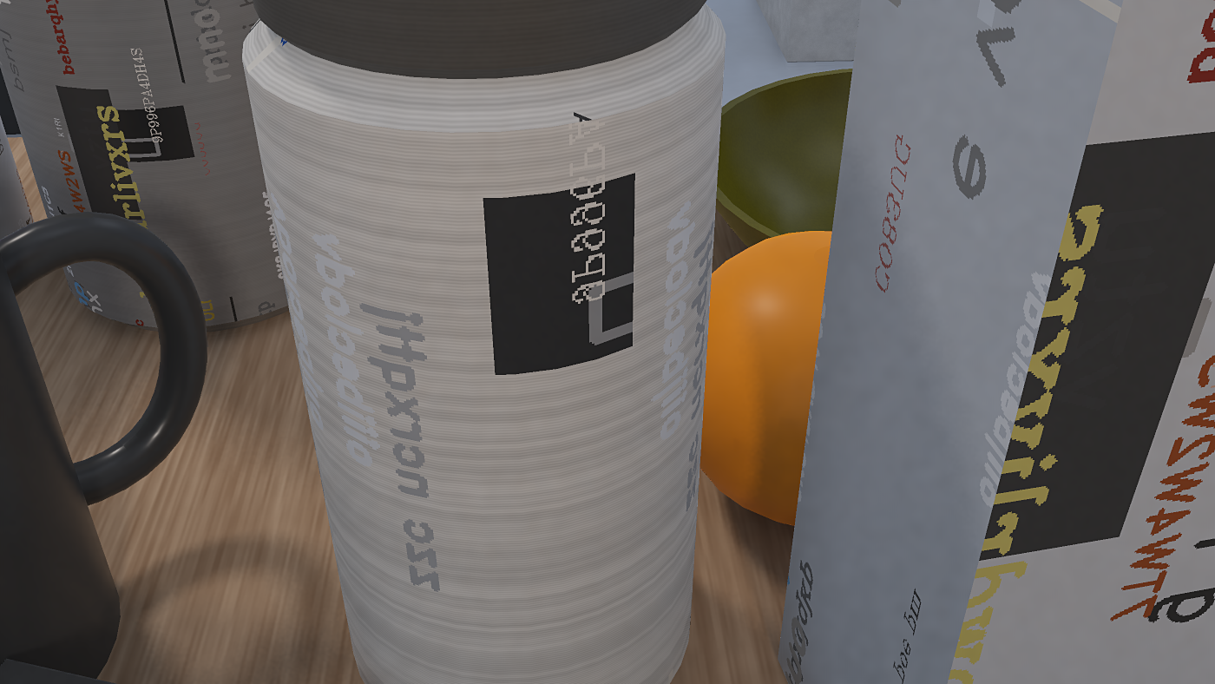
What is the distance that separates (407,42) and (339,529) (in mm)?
96

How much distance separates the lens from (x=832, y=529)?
201 millimetres

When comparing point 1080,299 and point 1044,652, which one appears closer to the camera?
point 1080,299

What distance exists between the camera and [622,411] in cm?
17.8

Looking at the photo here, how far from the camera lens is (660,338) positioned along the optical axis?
17.6cm

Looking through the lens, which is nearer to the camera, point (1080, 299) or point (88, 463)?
point (1080, 299)

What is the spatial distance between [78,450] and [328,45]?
19.3 centimetres

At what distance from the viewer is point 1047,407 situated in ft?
0.446

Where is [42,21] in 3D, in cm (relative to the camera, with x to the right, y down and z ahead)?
(-13.7, -7.8, 28.4)

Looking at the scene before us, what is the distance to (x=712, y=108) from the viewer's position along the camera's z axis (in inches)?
6.54

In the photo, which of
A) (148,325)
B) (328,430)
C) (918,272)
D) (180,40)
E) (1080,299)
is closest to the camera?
(1080,299)

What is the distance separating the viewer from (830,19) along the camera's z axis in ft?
9.517

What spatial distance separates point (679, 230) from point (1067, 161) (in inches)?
2.42

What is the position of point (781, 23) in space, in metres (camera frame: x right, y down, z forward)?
(0.448, -0.821, 3.004)

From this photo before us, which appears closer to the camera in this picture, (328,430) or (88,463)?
(328,430)

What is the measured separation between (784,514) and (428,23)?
0.491 feet

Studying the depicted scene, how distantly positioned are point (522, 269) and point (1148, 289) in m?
0.076

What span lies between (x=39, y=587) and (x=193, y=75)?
137mm

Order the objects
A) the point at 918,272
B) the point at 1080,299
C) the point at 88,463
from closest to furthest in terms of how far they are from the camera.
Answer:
the point at 1080,299, the point at 918,272, the point at 88,463

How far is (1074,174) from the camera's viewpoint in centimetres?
11.8

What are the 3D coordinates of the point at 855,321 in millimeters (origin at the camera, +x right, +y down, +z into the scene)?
(38, -3, 179)

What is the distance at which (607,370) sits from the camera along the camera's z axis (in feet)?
0.563

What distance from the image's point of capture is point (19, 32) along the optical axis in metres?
0.289
